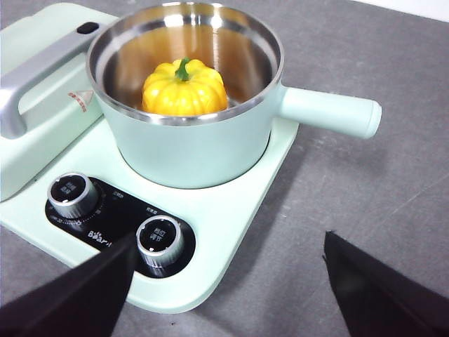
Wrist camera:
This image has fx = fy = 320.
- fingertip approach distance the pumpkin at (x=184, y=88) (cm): 18.8
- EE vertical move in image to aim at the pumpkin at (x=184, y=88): up
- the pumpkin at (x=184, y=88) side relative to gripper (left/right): left
